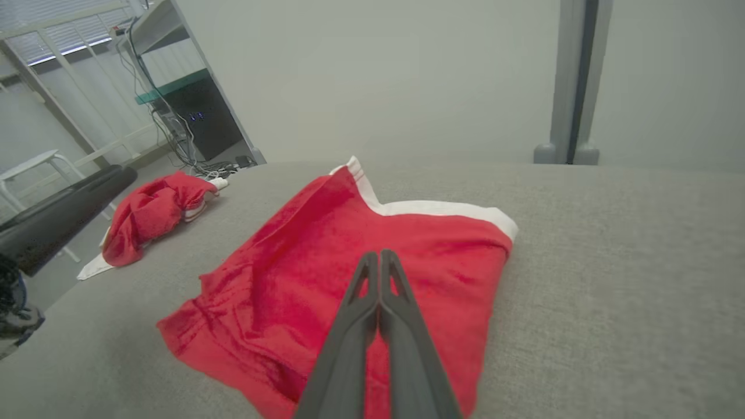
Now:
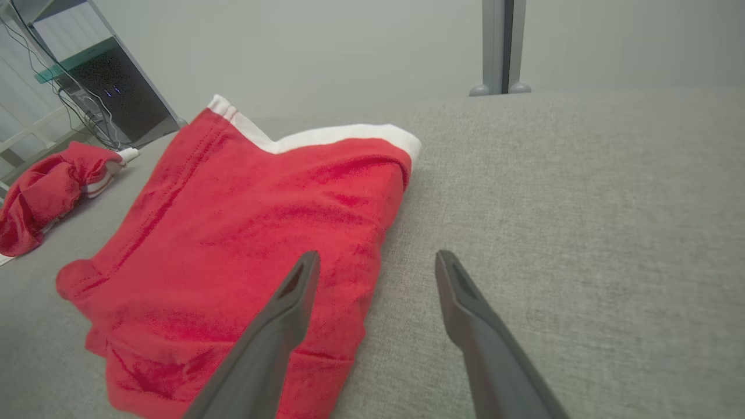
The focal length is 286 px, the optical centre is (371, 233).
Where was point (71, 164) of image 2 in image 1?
[175, 190]
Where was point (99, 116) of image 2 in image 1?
[182, 136]
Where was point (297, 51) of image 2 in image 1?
[369, 99]
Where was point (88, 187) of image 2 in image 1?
[187, 212]
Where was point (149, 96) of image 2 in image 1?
[226, 123]
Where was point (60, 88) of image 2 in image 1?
[154, 110]
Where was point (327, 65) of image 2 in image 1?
[396, 113]
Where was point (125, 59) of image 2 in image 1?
[211, 89]
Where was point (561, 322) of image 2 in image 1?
out of view
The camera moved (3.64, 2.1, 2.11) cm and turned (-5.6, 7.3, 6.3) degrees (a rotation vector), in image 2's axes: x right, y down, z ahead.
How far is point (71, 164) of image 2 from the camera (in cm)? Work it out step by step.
Same point in image 1: (175, 190)
Lens distortion: too large to triangulate
Estimated depth ≈ 34.5 cm
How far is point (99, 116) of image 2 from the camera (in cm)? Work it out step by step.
Same point in image 1: (182, 136)
Lens distortion: too large to triangulate
Estimated depth ≈ 150.1 cm
